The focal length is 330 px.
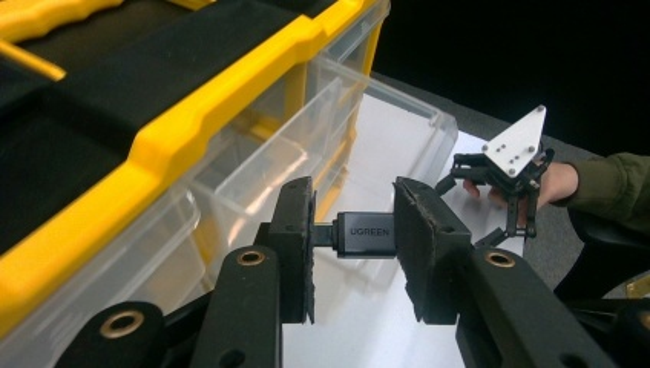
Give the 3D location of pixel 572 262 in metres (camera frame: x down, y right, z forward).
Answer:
(0.298, 0.938, 1.251)

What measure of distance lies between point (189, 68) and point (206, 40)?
0.087 ft

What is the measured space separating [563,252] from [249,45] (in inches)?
59.19

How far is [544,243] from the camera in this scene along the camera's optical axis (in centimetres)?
129.8

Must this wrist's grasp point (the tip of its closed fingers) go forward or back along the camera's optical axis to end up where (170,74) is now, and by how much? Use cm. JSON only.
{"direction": "forward", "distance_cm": 3.9}

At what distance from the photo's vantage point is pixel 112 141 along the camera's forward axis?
13.2cm

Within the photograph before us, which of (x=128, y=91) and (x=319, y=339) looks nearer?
(x=128, y=91)

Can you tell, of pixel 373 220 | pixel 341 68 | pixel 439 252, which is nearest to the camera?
pixel 439 252

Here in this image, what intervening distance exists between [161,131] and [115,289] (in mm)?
63

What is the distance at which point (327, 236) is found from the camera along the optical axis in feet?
0.31

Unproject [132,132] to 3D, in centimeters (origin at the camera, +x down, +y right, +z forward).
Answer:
(-2.0, -7.5, 12.9)

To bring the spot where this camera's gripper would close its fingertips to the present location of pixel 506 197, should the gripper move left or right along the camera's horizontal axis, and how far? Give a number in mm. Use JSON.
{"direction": "right", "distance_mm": 231}

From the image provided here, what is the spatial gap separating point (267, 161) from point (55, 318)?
10.6 centimetres

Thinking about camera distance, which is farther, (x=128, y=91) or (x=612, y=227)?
(x=612, y=227)

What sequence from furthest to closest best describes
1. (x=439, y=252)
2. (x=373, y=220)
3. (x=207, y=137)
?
(x=207, y=137), (x=373, y=220), (x=439, y=252)

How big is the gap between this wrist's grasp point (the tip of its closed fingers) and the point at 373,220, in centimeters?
2.0

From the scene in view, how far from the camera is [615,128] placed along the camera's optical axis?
124.8 centimetres

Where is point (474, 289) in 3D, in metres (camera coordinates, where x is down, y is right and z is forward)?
(0.021, 0.030, 0.066)

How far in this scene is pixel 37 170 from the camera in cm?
12.5

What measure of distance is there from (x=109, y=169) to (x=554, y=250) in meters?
1.53

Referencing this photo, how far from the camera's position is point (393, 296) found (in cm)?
42.6

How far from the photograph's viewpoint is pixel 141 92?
0.14 m

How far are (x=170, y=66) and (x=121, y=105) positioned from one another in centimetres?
3.3

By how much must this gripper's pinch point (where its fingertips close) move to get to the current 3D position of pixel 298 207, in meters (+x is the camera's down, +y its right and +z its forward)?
(-0.001, -0.017, -0.025)

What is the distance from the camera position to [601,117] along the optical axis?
124.4cm

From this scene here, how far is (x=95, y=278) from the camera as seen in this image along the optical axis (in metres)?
0.12
